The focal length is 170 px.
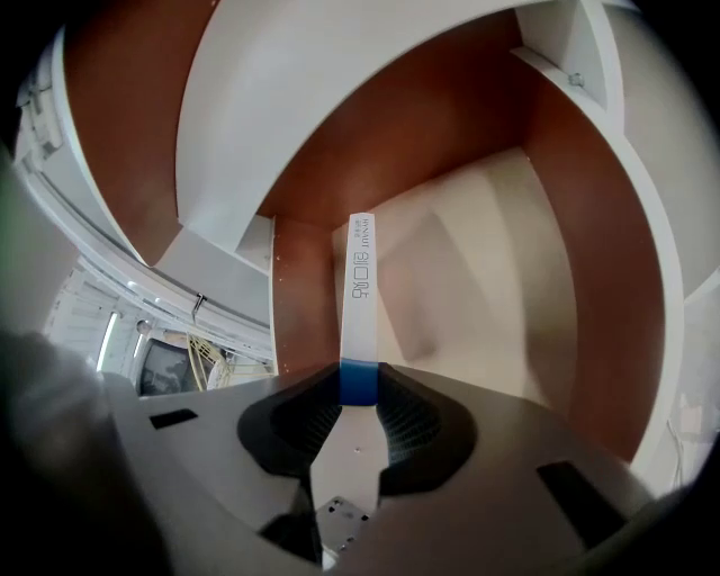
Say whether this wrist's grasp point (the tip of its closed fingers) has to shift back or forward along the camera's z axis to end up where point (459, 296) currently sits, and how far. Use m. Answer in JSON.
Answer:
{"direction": "forward", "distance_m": 0.035}

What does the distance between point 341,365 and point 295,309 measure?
13.3cm

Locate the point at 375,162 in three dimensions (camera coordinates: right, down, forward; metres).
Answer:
(0.016, -0.123, 0.146)

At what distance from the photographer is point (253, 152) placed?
69mm

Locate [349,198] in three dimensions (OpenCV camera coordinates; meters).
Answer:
(-0.013, -0.111, 0.199)

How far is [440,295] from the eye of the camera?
15.4cm

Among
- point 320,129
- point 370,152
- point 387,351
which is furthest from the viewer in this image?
point 387,351

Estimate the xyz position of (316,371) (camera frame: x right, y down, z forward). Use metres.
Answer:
(-0.024, 0.047, 0.087)

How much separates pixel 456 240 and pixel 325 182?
148 millimetres

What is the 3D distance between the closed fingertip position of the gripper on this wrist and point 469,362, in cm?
11.0

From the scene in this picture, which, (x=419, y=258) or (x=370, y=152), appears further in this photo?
(x=419, y=258)

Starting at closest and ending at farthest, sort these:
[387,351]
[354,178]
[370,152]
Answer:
1. [370,152]
2. [354,178]
3. [387,351]

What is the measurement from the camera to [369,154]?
13.6 cm

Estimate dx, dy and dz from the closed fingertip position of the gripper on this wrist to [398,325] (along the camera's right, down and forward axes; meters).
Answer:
(0.051, -0.009, 0.079)

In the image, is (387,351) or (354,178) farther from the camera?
(387,351)

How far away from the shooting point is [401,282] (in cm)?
18.5

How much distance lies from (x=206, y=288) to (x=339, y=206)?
45.1 cm

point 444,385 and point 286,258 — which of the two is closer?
point 444,385

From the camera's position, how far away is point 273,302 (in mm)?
187

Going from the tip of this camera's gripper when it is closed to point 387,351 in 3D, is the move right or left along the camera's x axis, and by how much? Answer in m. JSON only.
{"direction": "right", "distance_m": 0.041}

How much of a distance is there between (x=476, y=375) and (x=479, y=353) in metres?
0.02

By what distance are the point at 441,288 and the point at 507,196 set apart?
10.6cm

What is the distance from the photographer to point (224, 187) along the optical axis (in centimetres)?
8.9

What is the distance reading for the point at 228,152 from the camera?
6.6 centimetres

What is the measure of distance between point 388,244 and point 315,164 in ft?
0.39

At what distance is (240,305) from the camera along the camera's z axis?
449mm

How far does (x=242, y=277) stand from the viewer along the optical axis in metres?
0.47
